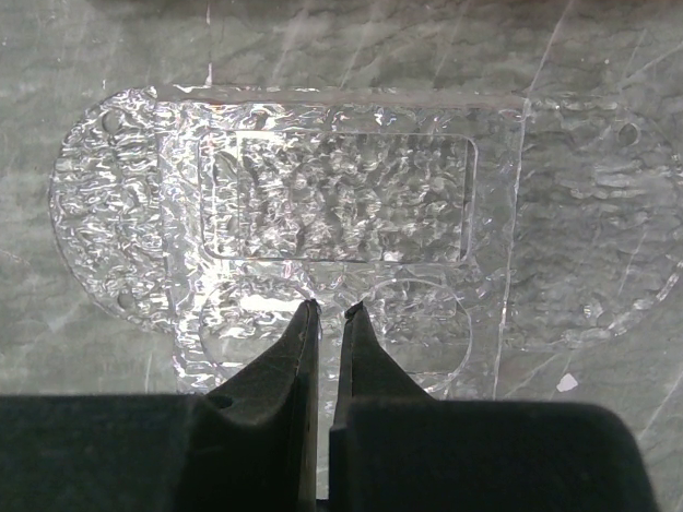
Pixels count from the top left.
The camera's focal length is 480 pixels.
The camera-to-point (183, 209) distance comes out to 22.3 centimeters.
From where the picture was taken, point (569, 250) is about 21.5 centimeters away.
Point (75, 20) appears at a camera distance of 21.0 centimeters.
